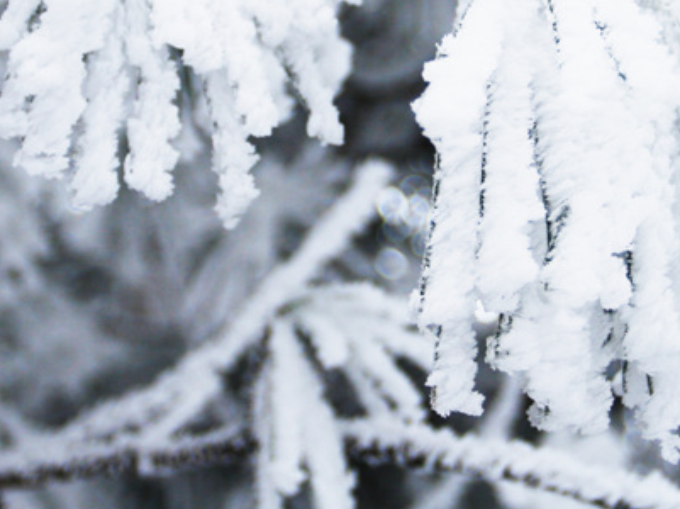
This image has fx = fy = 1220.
What's the distance from my viewpoint to the snowy tree limb at (234, 336)? A rough figure will do. Tell me briefly.
The depth is 0.27 meters.
